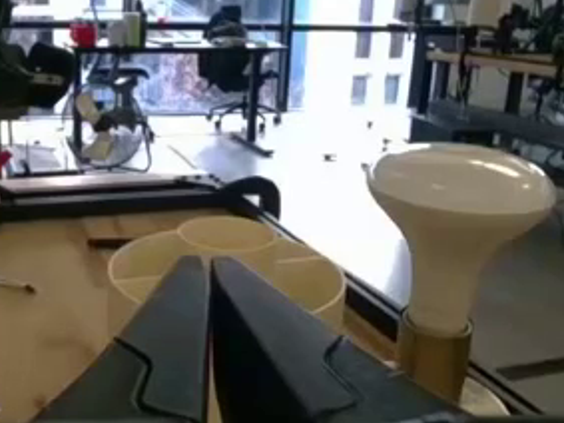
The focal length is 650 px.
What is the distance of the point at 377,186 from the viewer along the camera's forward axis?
36.1 cm

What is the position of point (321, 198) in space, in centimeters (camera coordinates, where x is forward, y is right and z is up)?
(360.1, 19.6, 7.5)

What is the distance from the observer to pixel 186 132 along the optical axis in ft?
15.13

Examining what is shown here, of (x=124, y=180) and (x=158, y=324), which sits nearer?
(x=158, y=324)

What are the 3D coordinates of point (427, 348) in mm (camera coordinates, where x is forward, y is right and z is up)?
(386, 78, -75)

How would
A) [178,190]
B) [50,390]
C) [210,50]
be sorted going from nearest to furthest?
[50,390] → [178,190] → [210,50]

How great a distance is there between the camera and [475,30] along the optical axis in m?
3.77

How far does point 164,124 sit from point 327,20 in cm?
155.4

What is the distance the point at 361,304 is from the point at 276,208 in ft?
0.87

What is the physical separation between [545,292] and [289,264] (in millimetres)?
2555

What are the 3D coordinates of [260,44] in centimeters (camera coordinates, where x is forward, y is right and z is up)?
(460.9, -16.7, 118.7)

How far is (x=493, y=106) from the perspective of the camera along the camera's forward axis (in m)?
3.93

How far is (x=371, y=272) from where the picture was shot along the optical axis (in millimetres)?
2743

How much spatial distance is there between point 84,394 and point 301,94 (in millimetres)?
5201

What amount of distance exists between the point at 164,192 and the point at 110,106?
3232 millimetres

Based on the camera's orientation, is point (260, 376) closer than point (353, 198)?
Yes

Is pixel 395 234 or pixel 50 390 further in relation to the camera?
pixel 395 234

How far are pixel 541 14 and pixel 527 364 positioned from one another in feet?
7.28

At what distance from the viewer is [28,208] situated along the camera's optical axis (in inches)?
28.05

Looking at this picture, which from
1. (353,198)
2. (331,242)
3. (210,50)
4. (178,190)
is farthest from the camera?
(210,50)

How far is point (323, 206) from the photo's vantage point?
3.49 metres

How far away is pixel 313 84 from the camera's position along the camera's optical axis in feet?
17.08

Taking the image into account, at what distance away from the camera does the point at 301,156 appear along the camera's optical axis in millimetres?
4359
